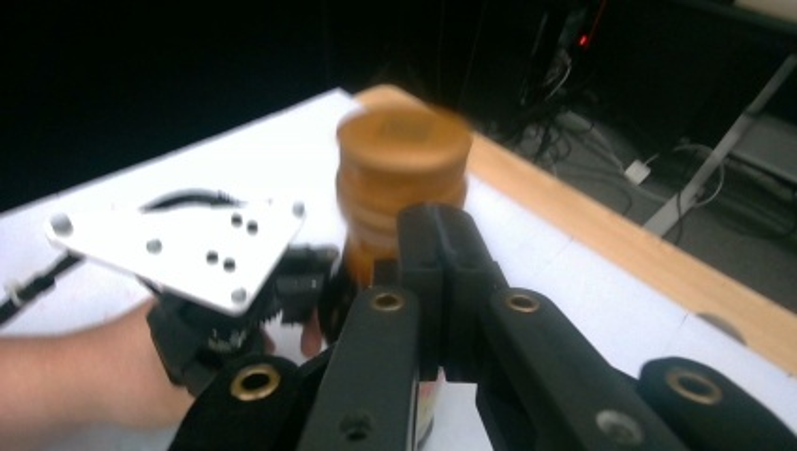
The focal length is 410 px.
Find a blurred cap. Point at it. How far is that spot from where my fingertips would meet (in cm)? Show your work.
Where the fingertips would meet: at (430, 249), depth ≈ 11.2 cm
Blurred cap: at (405, 156), depth ≈ 11.0 cm
Ahead = object depth − fingertip depth = 11.0 − 11.2 = -0.2 cm
Right of the fingertips ≈ -0.7 cm
Down from the fingertips ≈ -2.5 cm
Total distance = √(ahead² + right² + down²) = √((-0.2)² + (-0.7)² + (-2.5)²) = 2.6 cm
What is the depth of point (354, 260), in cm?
13.7
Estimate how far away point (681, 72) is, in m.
1.42
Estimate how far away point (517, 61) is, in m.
1.44
